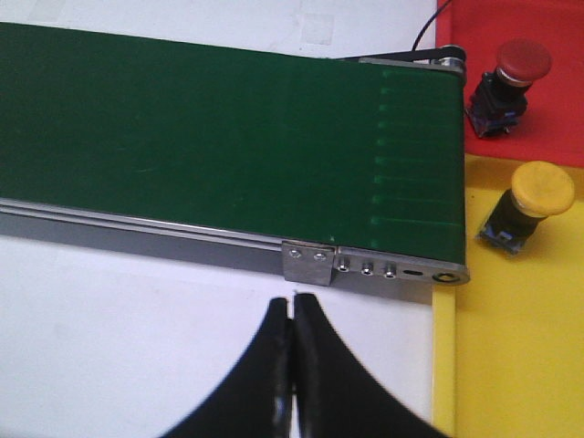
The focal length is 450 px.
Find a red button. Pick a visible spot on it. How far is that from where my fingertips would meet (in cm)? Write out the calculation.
Where the fingertips would meet: pixel (300, 331), depth ≈ 11.7 cm
Red button: pixel (524, 59), depth ≈ 32.6 cm
Forward = object depth − fingertip depth = 32.6 − 11.7 = 20.9 cm
Right of the fingertips ≈ 16.6 cm
Down from the fingertips ≈ -13.9 cm
Distance = √(forward² + right² + down²) = √(20.9² + 16.6² + (-13.9)²) = 30.1 cm
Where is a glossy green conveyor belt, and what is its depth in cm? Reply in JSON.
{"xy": [325, 151], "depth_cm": 30.2}
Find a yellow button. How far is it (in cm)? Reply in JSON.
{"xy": [542, 187], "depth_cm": 28.1}
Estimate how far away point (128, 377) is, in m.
0.307
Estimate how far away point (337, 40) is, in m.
0.447
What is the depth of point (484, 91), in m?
0.366
